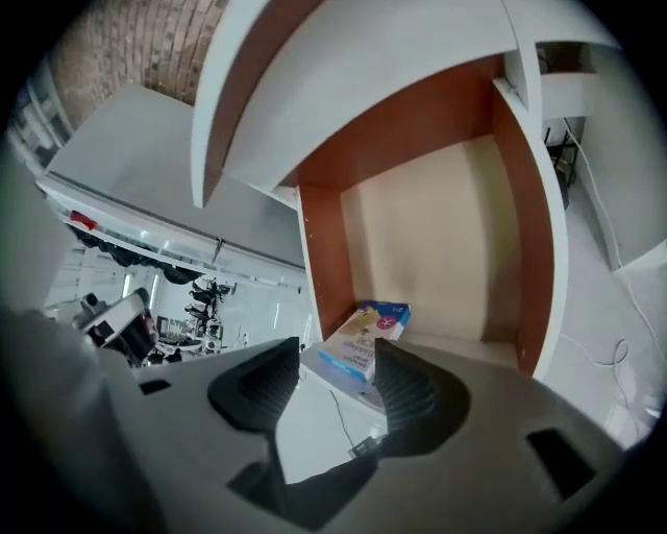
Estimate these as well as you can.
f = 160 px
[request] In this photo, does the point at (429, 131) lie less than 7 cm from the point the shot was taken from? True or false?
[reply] false
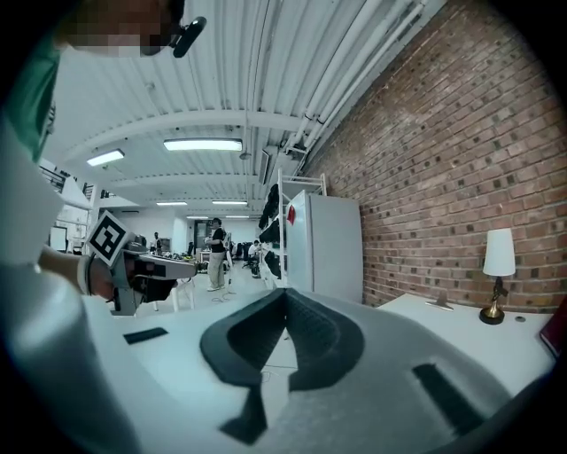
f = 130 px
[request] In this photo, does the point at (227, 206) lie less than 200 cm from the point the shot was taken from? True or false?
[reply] false
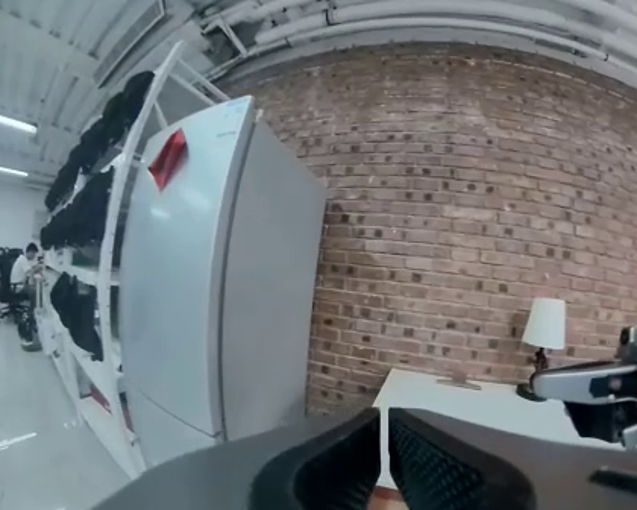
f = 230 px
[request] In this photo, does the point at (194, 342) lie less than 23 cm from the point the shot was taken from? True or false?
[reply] false
